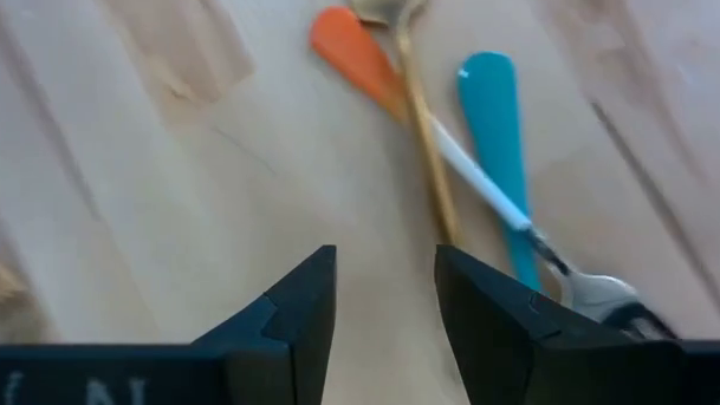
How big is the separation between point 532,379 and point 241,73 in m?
0.130

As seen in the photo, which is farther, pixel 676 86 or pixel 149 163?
pixel 149 163

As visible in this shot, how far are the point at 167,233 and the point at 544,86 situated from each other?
0.144 meters

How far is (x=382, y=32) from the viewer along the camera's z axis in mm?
126

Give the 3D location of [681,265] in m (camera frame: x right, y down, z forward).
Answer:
(0.096, 0.019, 0.114)

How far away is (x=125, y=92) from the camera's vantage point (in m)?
0.150

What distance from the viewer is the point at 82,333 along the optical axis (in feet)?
0.520

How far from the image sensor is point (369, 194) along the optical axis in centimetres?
13.1

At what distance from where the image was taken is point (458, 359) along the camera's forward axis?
3.62 inches

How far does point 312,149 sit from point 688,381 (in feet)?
0.377

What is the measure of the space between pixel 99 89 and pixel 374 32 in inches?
4.46

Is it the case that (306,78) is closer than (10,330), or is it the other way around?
(306,78)

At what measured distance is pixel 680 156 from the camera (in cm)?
11.2

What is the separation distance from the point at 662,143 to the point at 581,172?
24mm

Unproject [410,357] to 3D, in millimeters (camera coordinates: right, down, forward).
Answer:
(17, 53, 131)

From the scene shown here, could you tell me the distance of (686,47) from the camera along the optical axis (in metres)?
0.111

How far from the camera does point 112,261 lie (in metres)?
0.154

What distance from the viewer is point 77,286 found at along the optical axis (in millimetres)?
158

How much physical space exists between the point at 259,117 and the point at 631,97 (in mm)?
120

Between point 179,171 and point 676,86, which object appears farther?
point 179,171

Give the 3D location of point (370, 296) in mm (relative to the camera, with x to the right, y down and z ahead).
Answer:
(4, 33, 133)
